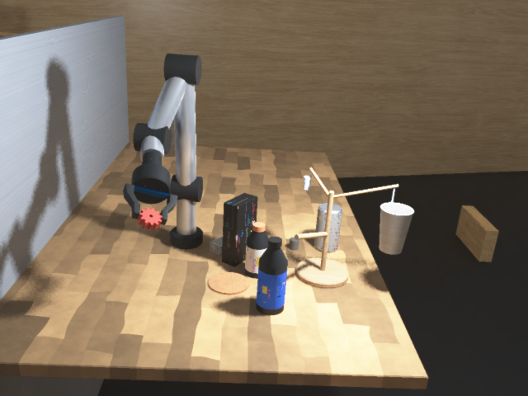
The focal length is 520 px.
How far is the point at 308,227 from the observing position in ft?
5.140

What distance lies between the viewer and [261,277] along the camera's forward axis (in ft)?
3.621

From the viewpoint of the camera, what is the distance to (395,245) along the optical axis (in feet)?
3.871

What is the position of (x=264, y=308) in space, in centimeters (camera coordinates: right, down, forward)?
(0.1, 23.8, 112.3)

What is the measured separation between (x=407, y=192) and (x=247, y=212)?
3210mm

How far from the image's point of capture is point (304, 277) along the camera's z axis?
1262mm

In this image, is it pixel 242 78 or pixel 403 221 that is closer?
pixel 403 221

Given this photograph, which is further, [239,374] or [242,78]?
[242,78]

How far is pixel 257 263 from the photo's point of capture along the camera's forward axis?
4.109ft

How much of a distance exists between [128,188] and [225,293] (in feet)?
1.084

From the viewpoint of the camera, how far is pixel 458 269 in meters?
3.084

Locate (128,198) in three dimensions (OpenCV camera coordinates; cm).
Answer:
(-27.5, 0.1, 105.5)

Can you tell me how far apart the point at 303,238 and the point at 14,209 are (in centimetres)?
65.0

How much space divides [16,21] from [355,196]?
8.879 feet

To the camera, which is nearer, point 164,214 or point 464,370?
point 164,214

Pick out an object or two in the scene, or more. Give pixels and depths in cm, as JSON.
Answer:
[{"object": "box", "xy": [238, 227], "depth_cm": 127.8}, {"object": "gear", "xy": [149, 219], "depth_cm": 103.3}]

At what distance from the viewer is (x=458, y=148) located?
15.541 feet

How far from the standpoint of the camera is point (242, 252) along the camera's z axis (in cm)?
132.9
